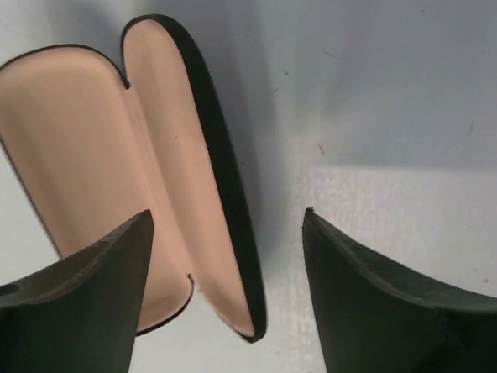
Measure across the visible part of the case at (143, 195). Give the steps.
Physical span ≈ 9.8 cm
Opposite edges: (45, 227), (236, 166)
Apparent span = √((236 - 45)² + (227 - 166)²) = 201 px
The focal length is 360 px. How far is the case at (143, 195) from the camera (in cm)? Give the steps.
Depth = focal length · physical span / apparent span = 360 · 9.8 / 201 = 17.6 cm
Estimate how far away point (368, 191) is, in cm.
16.9
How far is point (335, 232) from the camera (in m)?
0.117
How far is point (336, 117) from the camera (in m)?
0.159
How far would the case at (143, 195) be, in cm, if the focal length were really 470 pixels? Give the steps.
Depth = focal length · physical span / apparent span = 470 · 9.8 / 201 = 22.9 cm
